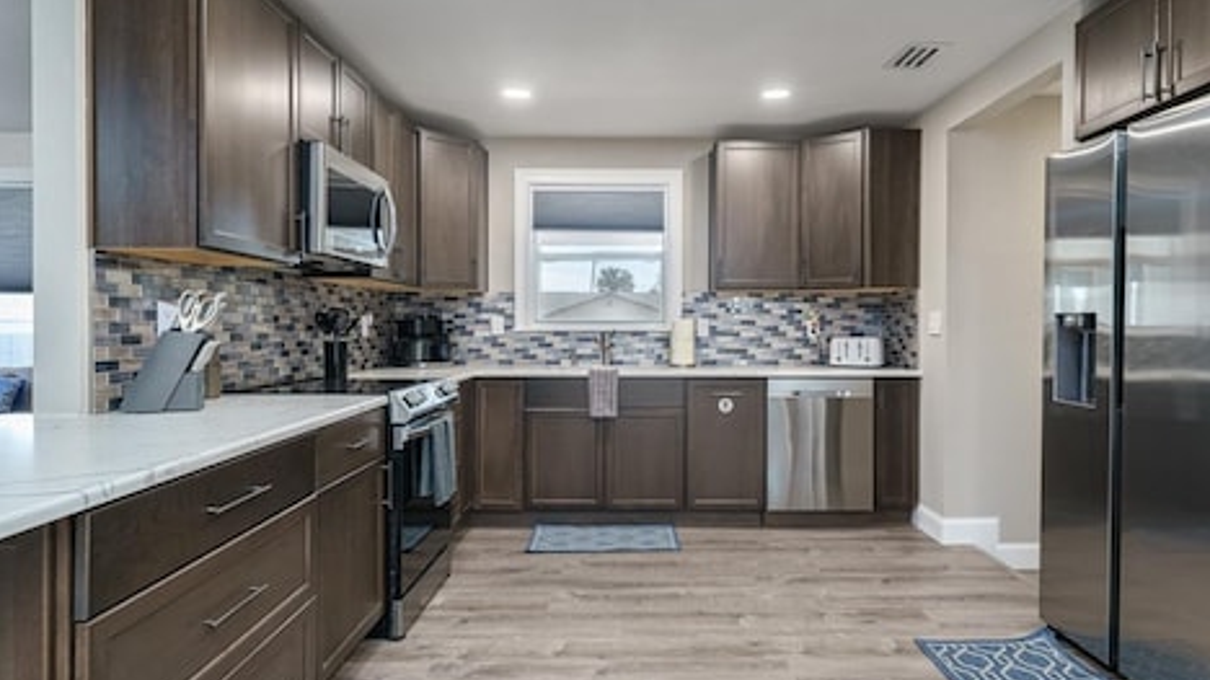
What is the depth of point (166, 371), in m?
2.127
